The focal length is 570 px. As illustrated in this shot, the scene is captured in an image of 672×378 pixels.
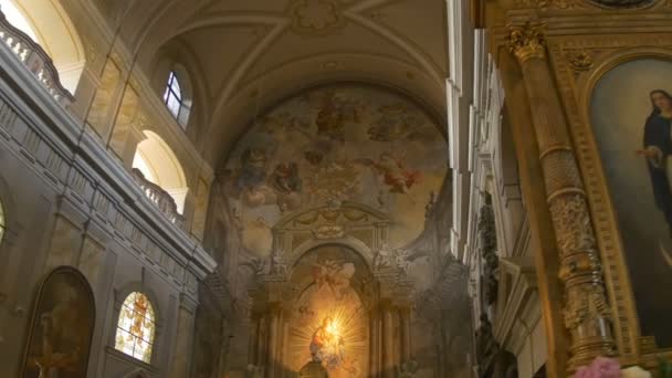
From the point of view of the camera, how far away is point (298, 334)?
18.4 metres

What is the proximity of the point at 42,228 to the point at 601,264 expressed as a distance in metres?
9.01

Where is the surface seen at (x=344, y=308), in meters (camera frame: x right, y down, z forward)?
(0.27, 3.95, 18.72)

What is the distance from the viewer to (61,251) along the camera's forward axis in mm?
10328

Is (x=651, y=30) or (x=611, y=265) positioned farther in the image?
(x=651, y=30)

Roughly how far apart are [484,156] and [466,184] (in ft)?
9.07

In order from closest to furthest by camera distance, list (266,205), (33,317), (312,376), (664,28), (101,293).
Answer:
(664,28) → (33,317) → (101,293) → (312,376) → (266,205)

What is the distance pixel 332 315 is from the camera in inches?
733

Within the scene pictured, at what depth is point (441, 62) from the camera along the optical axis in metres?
17.4

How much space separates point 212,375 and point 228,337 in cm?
134

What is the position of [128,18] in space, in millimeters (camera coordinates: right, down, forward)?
(-4834, -3983, 13258)

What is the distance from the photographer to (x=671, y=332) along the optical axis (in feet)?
13.5

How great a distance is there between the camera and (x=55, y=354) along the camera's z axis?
32.4ft

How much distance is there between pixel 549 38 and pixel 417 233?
13.7 meters

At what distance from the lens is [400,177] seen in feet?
65.4

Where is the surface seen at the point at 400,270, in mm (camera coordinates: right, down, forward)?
(2097, 2635, 18438)

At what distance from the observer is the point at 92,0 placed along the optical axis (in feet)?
39.4

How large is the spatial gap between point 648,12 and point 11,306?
956 centimetres

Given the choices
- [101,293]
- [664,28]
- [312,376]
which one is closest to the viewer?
[664,28]

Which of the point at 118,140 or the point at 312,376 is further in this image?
the point at 312,376

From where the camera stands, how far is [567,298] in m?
4.27

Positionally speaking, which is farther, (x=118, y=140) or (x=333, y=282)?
(x=333, y=282)

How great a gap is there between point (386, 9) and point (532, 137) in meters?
12.8
